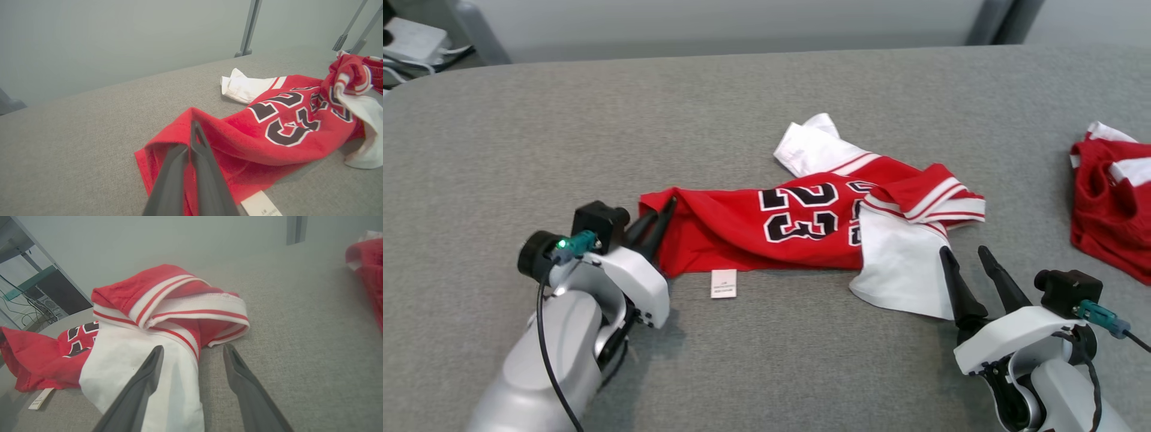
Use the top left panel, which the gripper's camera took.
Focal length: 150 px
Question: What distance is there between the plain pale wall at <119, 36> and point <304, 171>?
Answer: Approx. 55.9 cm

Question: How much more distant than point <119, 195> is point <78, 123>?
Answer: Approx. 7.7 cm

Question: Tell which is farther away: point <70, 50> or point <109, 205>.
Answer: Point <70, 50>

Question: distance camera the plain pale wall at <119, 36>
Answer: Approx. 47.4 cm

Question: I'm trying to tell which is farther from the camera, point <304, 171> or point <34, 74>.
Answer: Point <34, 74>

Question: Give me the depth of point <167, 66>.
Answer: Approx. 62.0 cm

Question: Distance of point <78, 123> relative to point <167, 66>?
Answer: Approx. 44.6 cm

